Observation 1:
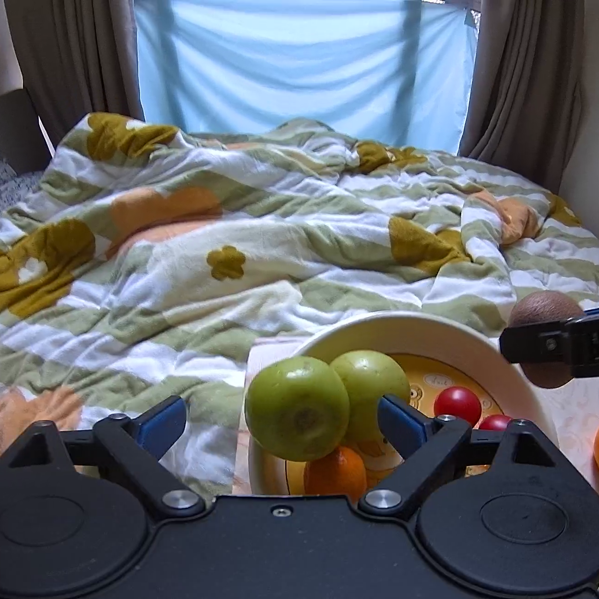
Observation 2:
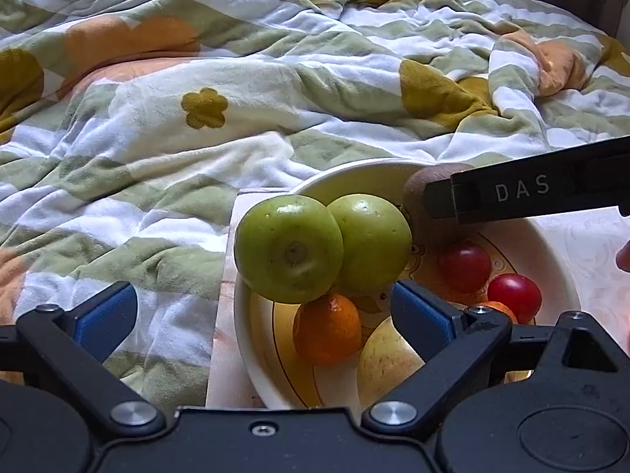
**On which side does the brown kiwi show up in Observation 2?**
Right

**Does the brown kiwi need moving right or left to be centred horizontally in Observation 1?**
Left

